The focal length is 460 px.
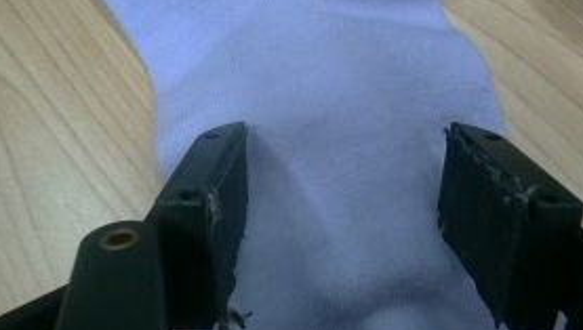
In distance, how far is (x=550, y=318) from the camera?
0.230ft

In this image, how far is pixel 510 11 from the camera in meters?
0.124

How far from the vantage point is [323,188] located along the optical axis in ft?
0.316

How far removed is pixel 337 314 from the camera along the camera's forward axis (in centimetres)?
8.8

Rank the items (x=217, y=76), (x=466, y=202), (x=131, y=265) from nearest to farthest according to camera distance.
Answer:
(x=131, y=265) → (x=466, y=202) → (x=217, y=76)

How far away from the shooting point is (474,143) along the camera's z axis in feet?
0.275

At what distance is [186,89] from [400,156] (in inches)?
1.99

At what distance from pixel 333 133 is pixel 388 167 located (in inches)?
0.54

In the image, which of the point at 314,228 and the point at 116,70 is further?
the point at 116,70

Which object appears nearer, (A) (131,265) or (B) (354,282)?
(A) (131,265)

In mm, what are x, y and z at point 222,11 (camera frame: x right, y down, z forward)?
(-17, -39, 114)

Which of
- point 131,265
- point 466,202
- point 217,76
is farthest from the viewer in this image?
point 217,76

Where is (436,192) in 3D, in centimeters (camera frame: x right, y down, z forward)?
(3.0, 0.6, 9.4)

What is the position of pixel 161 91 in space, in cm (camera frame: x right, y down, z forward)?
(-3.2, -1.8, 11.1)

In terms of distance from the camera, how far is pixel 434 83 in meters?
0.101

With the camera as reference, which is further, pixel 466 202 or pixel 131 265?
pixel 466 202

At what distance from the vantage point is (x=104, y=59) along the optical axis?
0.124 m

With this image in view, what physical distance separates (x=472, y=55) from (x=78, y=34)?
0.106m

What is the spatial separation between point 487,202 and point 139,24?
0.330ft

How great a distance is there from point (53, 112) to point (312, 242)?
7.8 cm

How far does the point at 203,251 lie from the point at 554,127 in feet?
0.311

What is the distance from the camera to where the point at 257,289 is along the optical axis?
9.1cm

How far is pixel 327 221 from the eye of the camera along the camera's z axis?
9.4 cm
